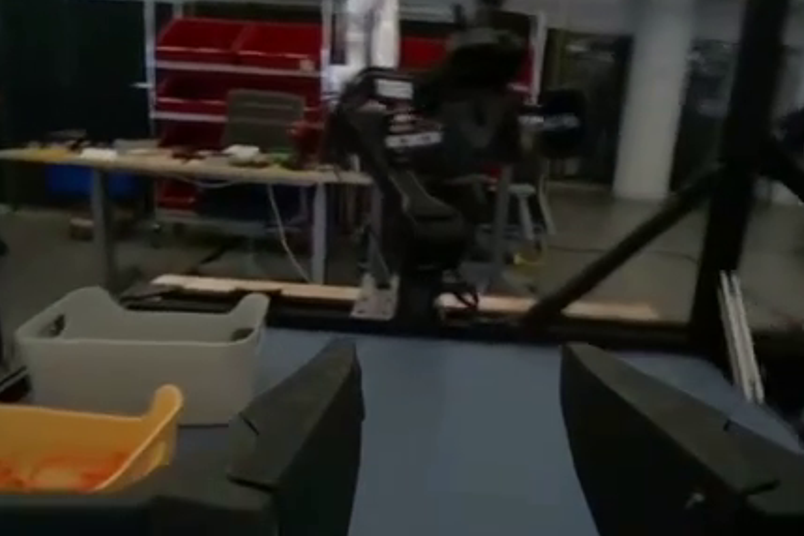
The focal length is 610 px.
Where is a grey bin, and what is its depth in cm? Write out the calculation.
Position in the image: (105, 353)
Edge pixels: (18, 350), (256, 361)
Apparent span = √((256 − 18)² + (361 − 350)²) = 238 px
Real span ≈ 19.1 cm
Depth = focal length × real span / apparent span = 610 × 19.1 / 238 = 49.0 cm
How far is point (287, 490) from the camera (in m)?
0.062
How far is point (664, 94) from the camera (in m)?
4.548
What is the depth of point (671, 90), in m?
4.541
